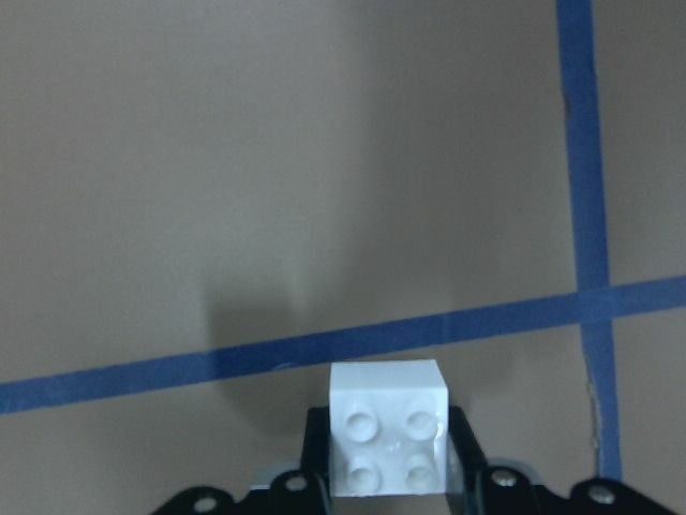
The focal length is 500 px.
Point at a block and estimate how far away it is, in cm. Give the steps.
Location: (387, 405)
Edges: (387, 362), (390, 495)
Apparent size = √((390 − 387)² + (495 − 362)²) = 133 px
Physical size ≈ 3.7 cm
Depth = focal length × physical size / apparent size = 500 × 3.7 / 133 = 13.9 cm
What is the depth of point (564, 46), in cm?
14.1
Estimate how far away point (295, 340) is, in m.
0.153
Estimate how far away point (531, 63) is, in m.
0.142
